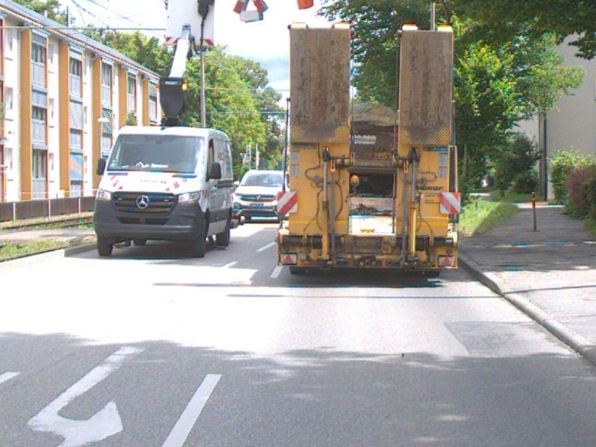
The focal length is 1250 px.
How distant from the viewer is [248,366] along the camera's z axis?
10.2 metres

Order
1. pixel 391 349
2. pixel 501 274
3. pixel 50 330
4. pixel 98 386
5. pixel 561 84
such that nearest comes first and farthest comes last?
pixel 98 386 → pixel 391 349 → pixel 50 330 → pixel 501 274 → pixel 561 84

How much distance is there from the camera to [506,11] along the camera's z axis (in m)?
23.1

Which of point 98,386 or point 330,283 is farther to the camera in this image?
point 330,283

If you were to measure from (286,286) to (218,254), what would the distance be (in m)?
6.53

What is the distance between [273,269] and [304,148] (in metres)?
3.57

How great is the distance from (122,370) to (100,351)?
3.24 feet

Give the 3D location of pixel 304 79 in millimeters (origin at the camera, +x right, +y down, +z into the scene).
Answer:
(94, -1857, 16757)

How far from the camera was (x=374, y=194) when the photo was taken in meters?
25.3

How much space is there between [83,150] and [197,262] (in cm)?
4806

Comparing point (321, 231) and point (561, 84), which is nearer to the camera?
point (321, 231)

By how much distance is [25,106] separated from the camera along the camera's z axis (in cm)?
5933

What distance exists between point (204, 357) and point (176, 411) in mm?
2481

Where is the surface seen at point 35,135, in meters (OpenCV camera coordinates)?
(-12.46, -4.03, 60.29)

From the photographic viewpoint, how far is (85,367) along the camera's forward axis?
33.3 ft

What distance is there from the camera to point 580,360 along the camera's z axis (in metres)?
10.5

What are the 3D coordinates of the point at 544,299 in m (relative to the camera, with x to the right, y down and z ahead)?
(2.96, 0.87, 14.86)

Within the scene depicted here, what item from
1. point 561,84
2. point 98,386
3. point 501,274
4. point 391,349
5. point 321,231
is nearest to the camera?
point 98,386

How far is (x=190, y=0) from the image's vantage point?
99.4 feet

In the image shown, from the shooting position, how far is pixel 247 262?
71.1 ft

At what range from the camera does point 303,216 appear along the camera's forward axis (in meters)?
17.0

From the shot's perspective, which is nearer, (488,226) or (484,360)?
(484,360)

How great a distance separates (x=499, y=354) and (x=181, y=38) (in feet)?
68.3
